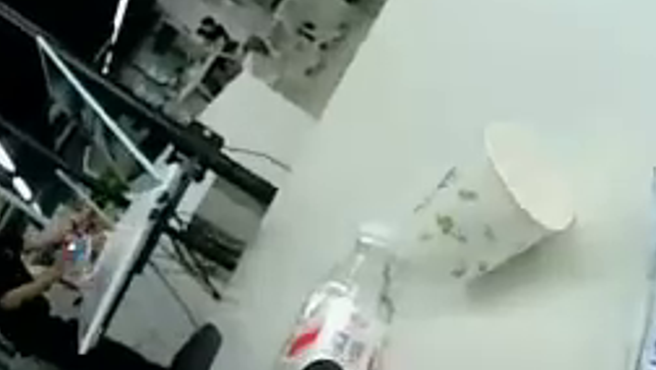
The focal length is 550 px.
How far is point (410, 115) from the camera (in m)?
0.556
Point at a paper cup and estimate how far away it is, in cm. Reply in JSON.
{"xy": [501, 201], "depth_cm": 27.1}
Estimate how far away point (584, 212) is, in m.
0.281
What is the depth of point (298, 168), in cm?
77.6
